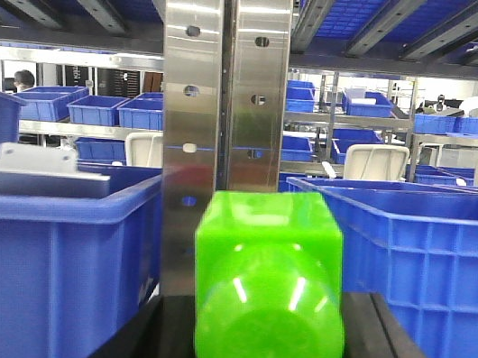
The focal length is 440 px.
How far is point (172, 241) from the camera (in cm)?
41.5
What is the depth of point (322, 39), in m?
1.019
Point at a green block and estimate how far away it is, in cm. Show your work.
Pixel: (269, 261)
Edges: (195, 312), (341, 312)
Size in pixels = 341 - 195 = 146 px
Actual size ≈ 2.8 cm
Distance from the camera = focal length · actual size / size in pixels = 440 · 2.8 / 146 = 8.4 cm
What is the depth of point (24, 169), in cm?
36.0
